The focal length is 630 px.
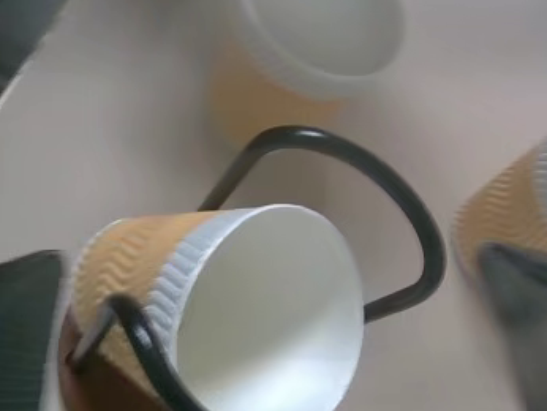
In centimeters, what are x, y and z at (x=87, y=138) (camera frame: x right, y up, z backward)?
(-8.4, 3.0, -27.5)

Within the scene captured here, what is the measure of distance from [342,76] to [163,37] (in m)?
0.108

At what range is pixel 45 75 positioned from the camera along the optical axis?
0.278 meters

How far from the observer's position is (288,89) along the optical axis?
0.253m

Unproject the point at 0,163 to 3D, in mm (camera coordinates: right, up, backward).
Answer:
(-116, 18, -256)

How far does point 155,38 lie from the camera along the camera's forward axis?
0.309 meters

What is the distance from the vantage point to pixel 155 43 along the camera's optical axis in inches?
12.10

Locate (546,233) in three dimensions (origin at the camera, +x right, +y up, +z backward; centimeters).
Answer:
(11.9, -1.2, -28.5)

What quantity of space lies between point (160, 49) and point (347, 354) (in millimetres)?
184

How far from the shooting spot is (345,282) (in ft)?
0.645

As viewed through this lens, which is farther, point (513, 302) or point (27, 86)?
point (27, 86)

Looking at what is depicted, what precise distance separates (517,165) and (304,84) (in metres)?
0.111

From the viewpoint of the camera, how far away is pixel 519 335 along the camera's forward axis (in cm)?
9.2

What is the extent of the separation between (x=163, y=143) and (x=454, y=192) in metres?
0.154

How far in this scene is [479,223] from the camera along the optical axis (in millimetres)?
311

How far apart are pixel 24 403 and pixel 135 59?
242mm

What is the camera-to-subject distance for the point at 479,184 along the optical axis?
1.131ft

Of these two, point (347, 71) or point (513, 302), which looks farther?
point (347, 71)

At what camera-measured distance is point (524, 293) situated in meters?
0.091

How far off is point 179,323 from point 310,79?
120 millimetres
